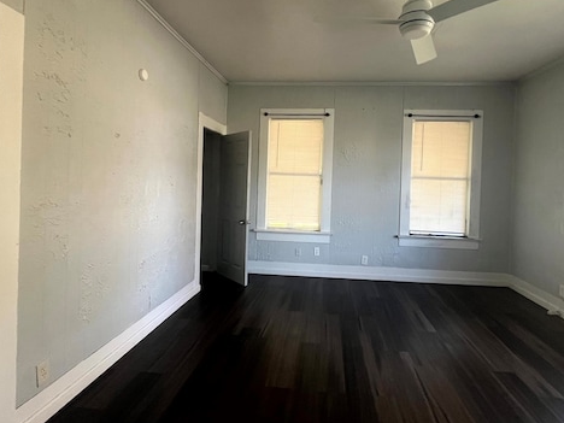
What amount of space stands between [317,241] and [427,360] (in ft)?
7.37

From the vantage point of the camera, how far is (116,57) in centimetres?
219

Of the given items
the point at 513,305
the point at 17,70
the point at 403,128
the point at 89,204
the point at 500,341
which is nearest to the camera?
the point at 17,70

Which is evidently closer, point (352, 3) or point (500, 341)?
point (352, 3)

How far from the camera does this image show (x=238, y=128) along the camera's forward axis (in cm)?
451

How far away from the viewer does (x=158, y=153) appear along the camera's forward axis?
2.84 metres

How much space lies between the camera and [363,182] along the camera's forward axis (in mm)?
4294

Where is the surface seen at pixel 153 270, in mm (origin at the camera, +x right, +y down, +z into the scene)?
(-1107, 496, 2904)

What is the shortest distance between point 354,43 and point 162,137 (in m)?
2.03

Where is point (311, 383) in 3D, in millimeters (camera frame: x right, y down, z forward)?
(204, 1106, 2146)

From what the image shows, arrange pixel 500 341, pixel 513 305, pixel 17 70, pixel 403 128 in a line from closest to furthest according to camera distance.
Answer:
pixel 17 70
pixel 500 341
pixel 513 305
pixel 403 128

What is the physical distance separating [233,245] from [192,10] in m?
2.71

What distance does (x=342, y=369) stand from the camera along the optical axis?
2.31 m

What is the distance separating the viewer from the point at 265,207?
457 cm

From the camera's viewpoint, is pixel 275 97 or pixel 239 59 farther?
pixel 275 97

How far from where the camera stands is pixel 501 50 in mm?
2902

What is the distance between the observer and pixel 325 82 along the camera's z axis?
4192 millimetres

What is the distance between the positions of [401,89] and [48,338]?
4345mm

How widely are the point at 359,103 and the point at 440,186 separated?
159cm

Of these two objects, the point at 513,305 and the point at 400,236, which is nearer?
the point at 513,305

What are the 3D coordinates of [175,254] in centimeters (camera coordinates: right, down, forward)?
(-105, 41, 329)

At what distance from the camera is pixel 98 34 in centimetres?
201

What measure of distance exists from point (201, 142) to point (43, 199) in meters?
2.12
